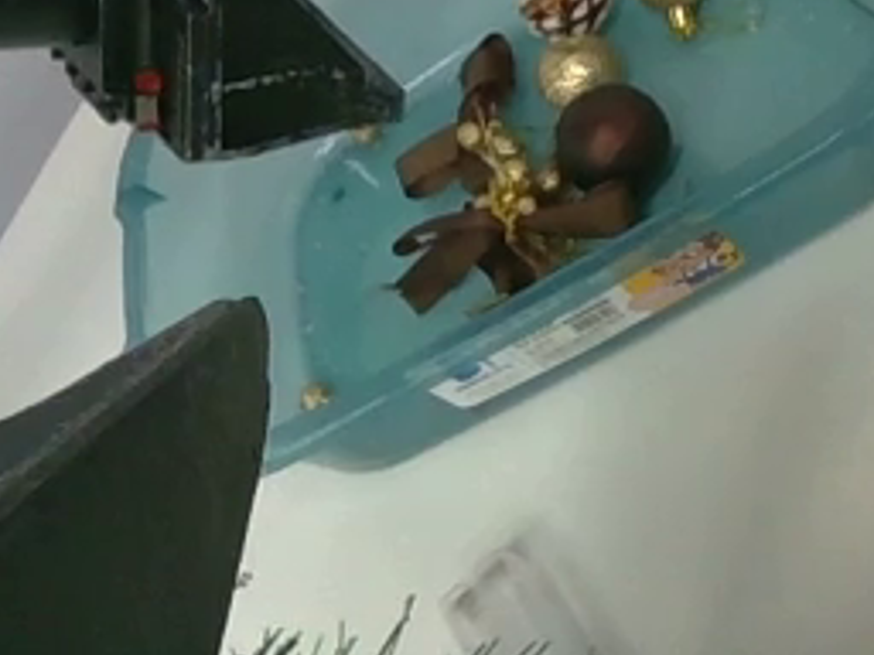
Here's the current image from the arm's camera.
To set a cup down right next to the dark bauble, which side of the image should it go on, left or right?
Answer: Right.
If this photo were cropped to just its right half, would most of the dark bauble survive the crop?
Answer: Yes.
